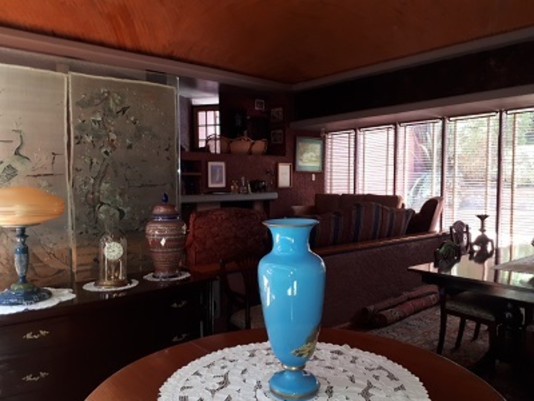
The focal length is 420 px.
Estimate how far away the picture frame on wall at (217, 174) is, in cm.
601.9
